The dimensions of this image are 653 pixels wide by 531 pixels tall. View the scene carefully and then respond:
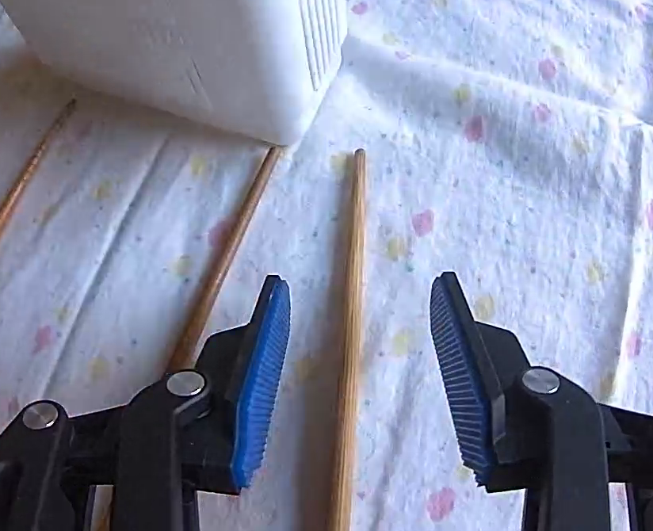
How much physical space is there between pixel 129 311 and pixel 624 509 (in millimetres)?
176

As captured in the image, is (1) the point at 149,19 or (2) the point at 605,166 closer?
(1) the point at 149,19

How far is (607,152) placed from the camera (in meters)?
0.157

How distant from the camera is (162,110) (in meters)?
0.182

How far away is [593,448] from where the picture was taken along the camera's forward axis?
63mm

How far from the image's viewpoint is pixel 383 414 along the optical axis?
0.141 meters

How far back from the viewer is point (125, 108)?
186 millimetres

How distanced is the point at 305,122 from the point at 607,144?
0.374 ft

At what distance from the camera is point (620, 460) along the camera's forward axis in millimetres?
67

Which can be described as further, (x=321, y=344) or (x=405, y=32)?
(x=405, y=32)

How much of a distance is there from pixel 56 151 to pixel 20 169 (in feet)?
0.068

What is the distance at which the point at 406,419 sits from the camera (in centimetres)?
14.0

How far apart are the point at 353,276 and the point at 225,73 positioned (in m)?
0.073

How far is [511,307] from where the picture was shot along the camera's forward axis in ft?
0.479

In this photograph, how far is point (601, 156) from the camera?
15.7 cm

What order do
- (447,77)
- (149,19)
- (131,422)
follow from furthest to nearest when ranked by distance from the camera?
(447,77), (149,19), (131,422)

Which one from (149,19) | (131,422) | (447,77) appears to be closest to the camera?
(131,422)

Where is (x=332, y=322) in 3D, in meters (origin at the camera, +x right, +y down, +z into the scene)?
(0.002, 0.018, 0.151)

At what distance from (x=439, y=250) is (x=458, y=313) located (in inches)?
2.12

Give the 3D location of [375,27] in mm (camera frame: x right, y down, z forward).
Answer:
(20, -99, 187)

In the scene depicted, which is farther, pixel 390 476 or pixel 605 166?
pixel 605 166

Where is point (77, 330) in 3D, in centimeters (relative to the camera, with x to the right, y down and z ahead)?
(-8.8, 2.6, 15.8)

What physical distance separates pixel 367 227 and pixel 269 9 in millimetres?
77
